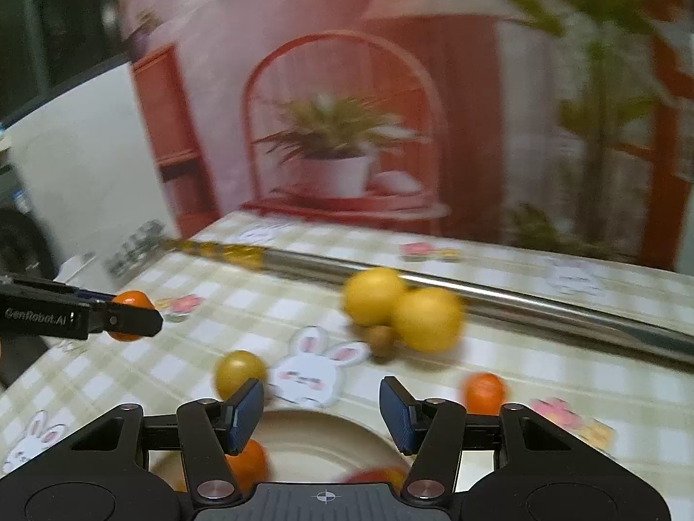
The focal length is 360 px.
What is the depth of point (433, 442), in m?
0.073
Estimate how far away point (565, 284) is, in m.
0.336
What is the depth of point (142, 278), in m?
0.514
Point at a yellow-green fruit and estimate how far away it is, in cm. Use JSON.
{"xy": [427, 321], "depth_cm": 27.3}
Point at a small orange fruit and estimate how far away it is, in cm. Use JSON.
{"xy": [485, 392], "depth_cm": 22.3}
